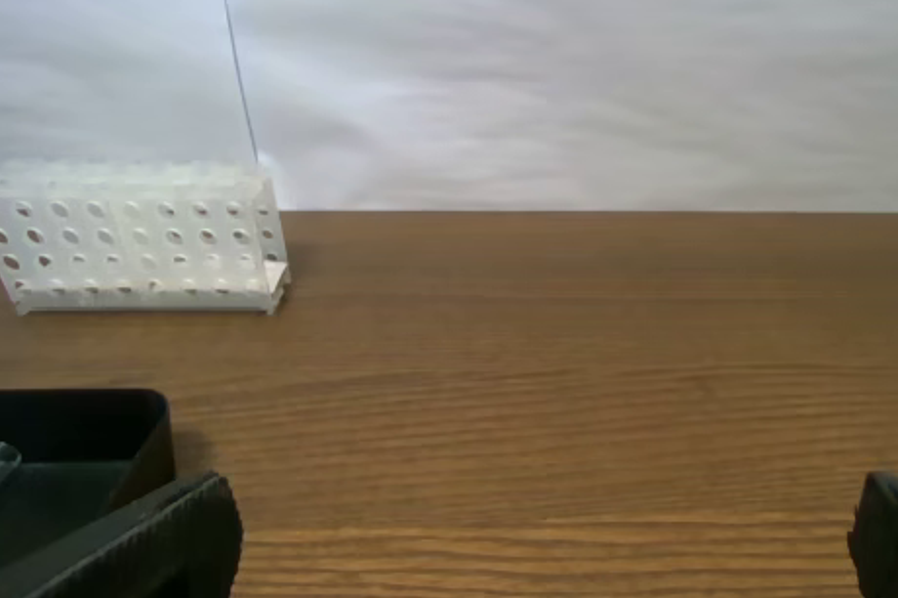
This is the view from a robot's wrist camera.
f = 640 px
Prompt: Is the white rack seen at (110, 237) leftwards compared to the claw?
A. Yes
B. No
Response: A

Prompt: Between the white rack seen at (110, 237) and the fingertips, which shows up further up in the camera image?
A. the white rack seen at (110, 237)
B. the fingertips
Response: A

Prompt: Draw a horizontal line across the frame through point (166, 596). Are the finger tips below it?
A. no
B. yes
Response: A

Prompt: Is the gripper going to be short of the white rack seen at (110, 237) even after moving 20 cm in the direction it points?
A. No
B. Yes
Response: B

